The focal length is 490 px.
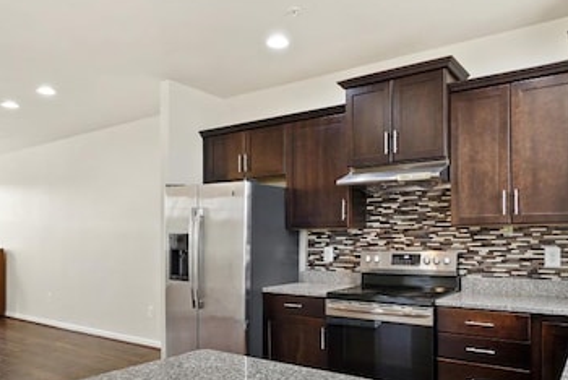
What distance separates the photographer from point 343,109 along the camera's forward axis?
362 cm

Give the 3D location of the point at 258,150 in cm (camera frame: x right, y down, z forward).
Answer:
(-20, -30, 401)

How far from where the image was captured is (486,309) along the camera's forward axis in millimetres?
2575

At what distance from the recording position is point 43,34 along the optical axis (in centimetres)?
342

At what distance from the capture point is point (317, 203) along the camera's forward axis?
12.0ft

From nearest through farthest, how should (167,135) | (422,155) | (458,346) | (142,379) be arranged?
(142,379) → (458,346) → (422,155) → (167,135)

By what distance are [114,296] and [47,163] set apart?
2364 mm

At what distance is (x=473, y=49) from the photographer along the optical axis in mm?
3471

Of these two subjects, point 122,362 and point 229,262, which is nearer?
point 229,262

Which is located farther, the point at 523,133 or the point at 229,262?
the point at 229,262

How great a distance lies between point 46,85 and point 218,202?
211 cm

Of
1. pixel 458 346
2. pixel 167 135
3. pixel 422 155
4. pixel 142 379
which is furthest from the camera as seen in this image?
pixel 167 135

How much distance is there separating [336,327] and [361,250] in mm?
798

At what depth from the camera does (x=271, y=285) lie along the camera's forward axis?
362 centimetres

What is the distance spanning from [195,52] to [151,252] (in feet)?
8.28

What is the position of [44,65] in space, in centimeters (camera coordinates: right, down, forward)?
(-190, -96, 399)

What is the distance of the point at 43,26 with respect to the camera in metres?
3.29

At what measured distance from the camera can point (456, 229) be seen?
3.30m

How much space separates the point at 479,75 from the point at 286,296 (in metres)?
2.01

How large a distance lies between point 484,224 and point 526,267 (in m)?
0.44

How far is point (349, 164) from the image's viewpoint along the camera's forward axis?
3439 millimetres

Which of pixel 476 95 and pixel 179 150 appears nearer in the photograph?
pixel 476 95

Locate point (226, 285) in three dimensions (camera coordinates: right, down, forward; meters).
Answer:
(-0.42, 0.70, 3.49)
